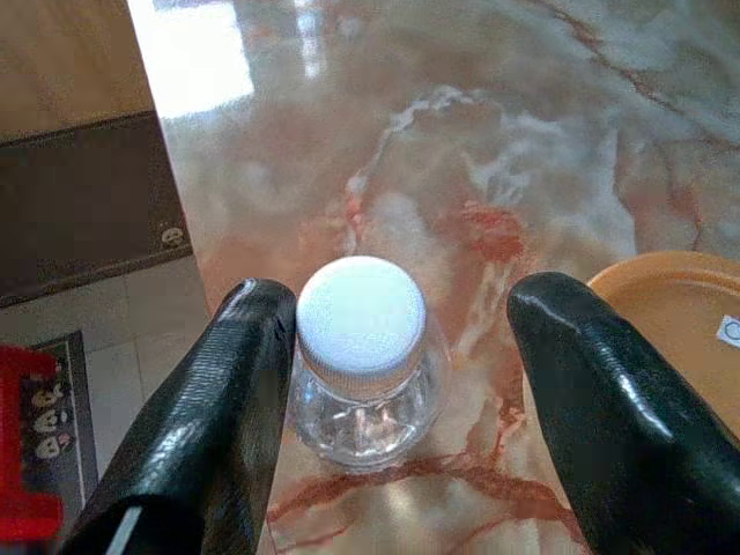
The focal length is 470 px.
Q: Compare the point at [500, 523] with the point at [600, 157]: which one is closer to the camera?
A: The point at [500, 523].
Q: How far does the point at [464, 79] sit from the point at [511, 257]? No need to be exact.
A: 14 cm.
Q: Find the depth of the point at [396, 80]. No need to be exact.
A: 32 cm.
